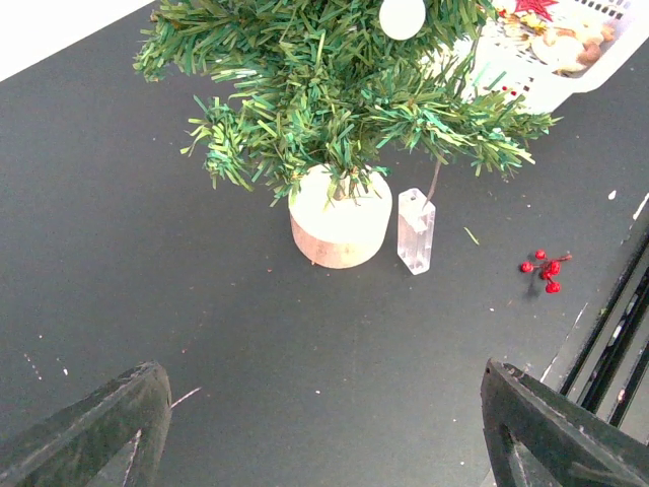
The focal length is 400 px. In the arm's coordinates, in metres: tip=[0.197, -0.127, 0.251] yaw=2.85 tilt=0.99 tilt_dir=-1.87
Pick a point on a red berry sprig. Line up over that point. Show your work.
Red berry sprig: pixel (549, 266)
Where the gripper would land: (325, 452)
Offset right in the image ≈ 0.211 m
Offset up in the image ≈ 0.158 m
Image right, in the arm's axes = (cos(yaw), sin(yaw)) = (cos(2.85), sin(2.85)) = (-0.958, 0.287)
Image up, in the arm's axes = (-sin(yaw), cos(yaw)) = (-0.287, -0.958)
Move = offset right · image right + offset up · image up = 0.211 · (-0.958, 0.287) + 0.158 · (-0.287, -0.958) = (-0.247, -0.091) m
New position = tip + move = (0.197, -0.127) + (-0.247, -0.091) = (-0.050, -0.218) m
Length of the move = √((-0.247)² + (-0.091)²) = 0.263 m
Lined up before moving (within 0.02 m)? 0.263 ≥ 0.02, so no
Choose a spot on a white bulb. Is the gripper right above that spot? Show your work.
White bulb: pixel (402, 17)
Where the gripper would land: (325, 452)
Offset right in the image ≈ 0.024 m
Offset up in the image ≈ 0.114 m
Image right, in the arm's axes = (cos(yaw), sin(yaw)) = (cos(2.85), sin(2.85)) = (-0.958, 0.287)
Image up, in the arm's axes = (-sin(yaw), cos(yaw)) = (-0.287, -0.958)
Move = offset right · image right + offset up · image up = 0.024 · (-0.958, 0.287) + 0.114 · (-0.287, -0.958) = (-0.056, -0.102) m
New position = tip + move = (0.197, -0.127) + (-0.056, -0.102) = (0.141, -0.229) m
Length of the move = √((-0.056)² + (-0.102)²) = 0.116 m
Lined up (within 0.02 m)? 0.116 ≥ 0.02, so no
